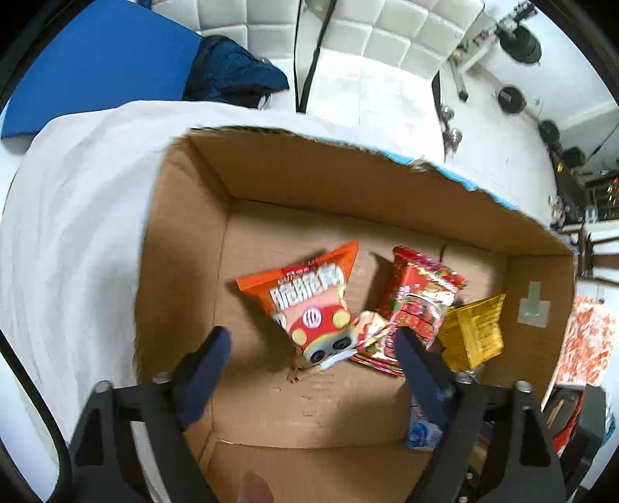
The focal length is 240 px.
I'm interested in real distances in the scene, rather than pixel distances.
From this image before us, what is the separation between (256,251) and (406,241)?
0.422 feet

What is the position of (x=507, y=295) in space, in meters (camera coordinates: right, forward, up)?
(0.241, 0.215, -0.039)

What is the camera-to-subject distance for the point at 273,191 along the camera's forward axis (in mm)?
151

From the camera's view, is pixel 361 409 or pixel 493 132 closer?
pixel 361 409

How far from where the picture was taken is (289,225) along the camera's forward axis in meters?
0.185

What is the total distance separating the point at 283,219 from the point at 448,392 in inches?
6.29

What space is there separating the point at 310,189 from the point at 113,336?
0.220 metres

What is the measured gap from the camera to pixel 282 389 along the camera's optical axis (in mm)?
187

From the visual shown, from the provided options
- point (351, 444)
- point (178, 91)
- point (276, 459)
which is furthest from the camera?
point (178, 91)

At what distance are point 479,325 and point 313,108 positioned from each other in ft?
1.830

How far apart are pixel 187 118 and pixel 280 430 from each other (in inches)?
12.20

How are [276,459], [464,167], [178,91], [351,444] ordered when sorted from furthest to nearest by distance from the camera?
[464,167], [178,91], [351,444], [276,459]

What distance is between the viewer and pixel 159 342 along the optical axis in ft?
0.304

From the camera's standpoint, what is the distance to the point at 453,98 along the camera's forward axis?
106.7 cm

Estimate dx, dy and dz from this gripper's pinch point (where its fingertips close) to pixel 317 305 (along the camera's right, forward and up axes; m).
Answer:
(0.005, 0.008, 0.010)

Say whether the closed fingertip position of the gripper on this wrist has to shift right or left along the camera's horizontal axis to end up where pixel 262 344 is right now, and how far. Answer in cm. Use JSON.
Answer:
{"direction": "left", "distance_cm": 3.8}

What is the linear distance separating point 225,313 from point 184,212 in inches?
3.97

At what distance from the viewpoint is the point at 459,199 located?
10.7 cm

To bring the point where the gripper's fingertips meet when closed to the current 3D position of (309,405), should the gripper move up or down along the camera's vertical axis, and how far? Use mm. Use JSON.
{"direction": "down", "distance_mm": 95}

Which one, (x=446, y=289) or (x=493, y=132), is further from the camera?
(x=493, y=132)

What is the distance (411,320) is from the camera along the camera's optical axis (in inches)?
6.92

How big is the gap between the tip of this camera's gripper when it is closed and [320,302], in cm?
1.6

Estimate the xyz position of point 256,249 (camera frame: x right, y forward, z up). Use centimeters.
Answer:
(-4.1, 18.1, 1.0)

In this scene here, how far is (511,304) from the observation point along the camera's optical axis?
20.6cm

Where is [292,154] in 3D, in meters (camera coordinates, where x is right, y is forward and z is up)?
(-0.008, 0.096, 0.047)

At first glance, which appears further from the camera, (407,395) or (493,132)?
(493,132)

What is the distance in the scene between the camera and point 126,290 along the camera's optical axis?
165 millimetres
